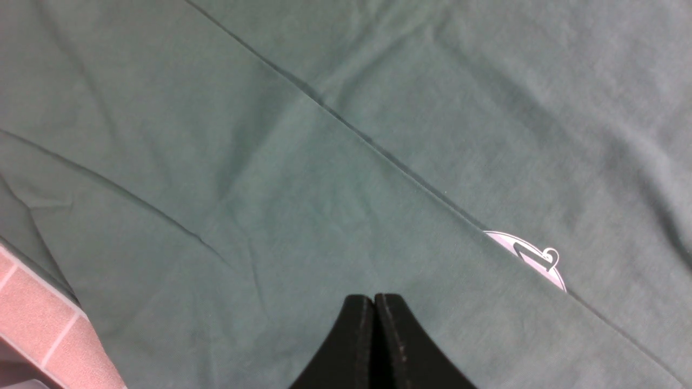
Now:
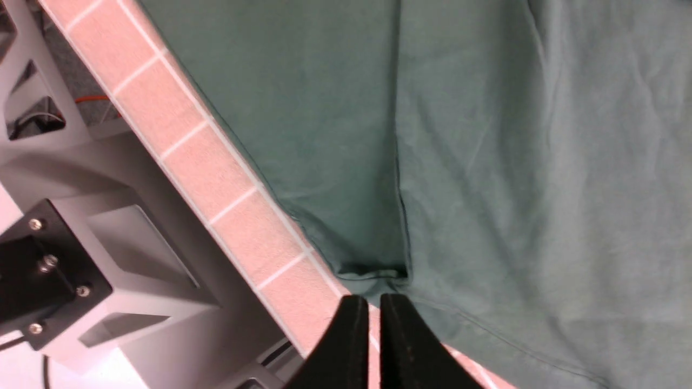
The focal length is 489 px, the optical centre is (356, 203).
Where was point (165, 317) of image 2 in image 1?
out of view
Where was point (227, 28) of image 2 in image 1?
[15, 171]
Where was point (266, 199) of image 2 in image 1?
[89, 322]
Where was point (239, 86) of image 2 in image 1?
[37, 221]
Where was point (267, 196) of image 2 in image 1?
[90, 319]
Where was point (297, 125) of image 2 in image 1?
[99, 238]
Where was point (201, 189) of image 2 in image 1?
[25, 333]
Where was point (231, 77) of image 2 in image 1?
[27, 215]
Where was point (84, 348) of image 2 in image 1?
out of view
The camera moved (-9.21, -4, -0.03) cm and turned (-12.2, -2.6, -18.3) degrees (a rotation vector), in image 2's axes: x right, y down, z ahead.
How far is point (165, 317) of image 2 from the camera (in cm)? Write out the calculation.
Same point in image 1: out of view, so can't triangulate
Depth ≈ 46.3 cm
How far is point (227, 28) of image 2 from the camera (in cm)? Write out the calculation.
Same point in image 1: (15, 171)
Lens distortion: small
Without the rotation = (15, 171) rotated by (12.2, 2.6, 18.3) degrees = (72, -40)
Disparity in x = 72 - 227 = -155 px
Pixels from centre = 72 - 356 = -284 px
Depth = (focal length * move right - pixels from centre * move ahead) / disparity = (489 * (-9.21) - (-284) * (-0.03)) / (-155) = (-4503.69 - 8.52) / (-155) = -4512.21 / (-155) = 29.1 cm
